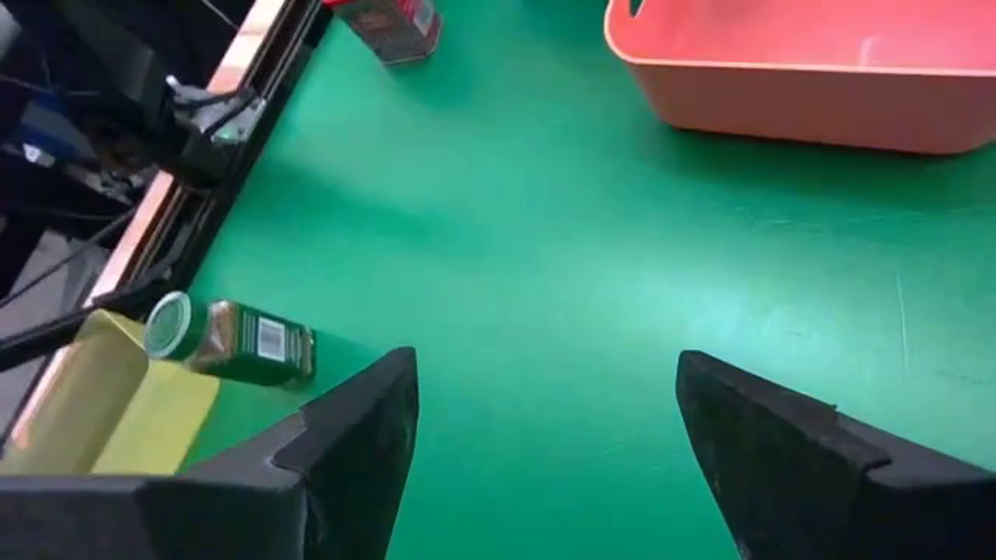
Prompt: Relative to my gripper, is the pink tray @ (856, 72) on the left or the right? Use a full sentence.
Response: Measured against the claw, the pink tray @ (856, 72) lies right.

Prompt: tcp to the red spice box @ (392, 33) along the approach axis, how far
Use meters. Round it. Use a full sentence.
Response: The axial distance from the jaws to the red spice box @ (392, 33) is 0.40 meters.

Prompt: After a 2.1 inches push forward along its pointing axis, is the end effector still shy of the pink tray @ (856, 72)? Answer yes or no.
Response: yes

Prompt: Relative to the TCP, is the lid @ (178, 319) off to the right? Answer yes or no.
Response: no

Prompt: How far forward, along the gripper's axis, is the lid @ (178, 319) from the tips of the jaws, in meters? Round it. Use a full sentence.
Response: In the pointing direction, the distance still to close between the jaws and the lid @ (178, 319) is 0.19 meters.

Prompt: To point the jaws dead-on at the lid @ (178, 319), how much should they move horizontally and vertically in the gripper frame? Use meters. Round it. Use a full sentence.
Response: The in-plane displacement from the gripper axis to the lid @ (178, 319) amounts to 0.21 meters left and 0.08 meters down.

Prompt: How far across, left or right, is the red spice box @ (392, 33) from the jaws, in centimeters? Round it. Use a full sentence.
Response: Lining my fingers up with the red spice box @ (392, 33) takes a sideways move of 11 centimeters left.

